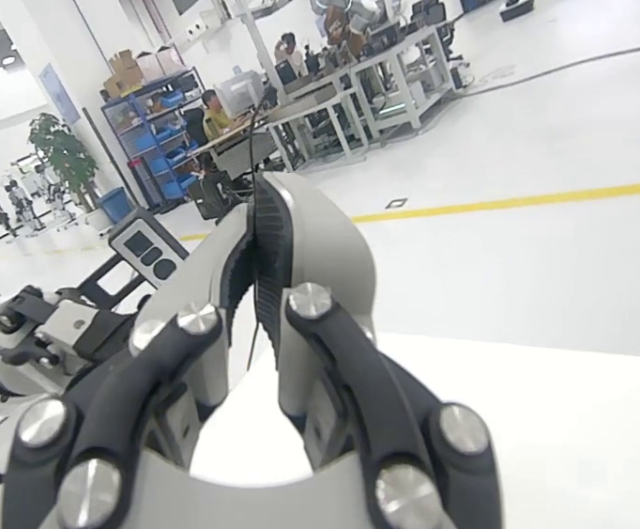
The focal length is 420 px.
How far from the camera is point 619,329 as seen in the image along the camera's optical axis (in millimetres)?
1405

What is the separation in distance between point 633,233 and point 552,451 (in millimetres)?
1595

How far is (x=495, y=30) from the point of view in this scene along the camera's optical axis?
564.8 cm

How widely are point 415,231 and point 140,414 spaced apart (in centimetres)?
233.9

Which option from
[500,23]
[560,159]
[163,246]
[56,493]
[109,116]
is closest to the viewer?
[56,493]

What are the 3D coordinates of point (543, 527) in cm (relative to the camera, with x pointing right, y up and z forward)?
(16.4, -19.5, 39.0)

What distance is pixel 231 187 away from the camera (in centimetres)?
397.2

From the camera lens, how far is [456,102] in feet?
13.286

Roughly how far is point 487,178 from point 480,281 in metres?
0.987

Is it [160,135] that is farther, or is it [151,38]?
[151,38]

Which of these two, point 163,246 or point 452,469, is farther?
point 163,246

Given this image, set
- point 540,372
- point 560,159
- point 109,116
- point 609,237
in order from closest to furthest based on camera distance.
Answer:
point 540,372
point 609,237
point 560,159
point 109,116

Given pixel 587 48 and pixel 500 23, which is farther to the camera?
pixel 500 23

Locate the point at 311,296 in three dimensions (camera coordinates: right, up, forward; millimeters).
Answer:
(-3, -6, 89)

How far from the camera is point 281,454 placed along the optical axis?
20.83 inches

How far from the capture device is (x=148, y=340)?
8.0 cm

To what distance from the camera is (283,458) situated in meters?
0.523

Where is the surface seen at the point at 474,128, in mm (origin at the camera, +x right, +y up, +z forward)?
(1152, 1074, 3310)

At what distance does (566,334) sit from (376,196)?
1698mm

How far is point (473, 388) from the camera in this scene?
524 mm

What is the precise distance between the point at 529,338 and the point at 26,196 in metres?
6.688

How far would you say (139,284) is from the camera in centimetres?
30.1

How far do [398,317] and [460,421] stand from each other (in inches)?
68.77
